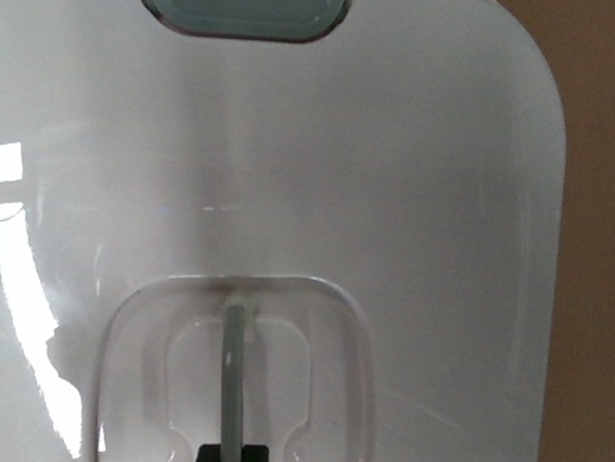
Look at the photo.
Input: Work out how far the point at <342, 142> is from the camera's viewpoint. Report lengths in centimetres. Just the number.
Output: 18.9
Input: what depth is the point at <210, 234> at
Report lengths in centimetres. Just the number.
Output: 18.4
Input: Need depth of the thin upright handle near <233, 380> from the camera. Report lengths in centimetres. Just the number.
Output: 16.0
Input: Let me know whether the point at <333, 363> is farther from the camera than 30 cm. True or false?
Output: False.
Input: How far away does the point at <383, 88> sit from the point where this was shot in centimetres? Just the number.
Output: 18.9
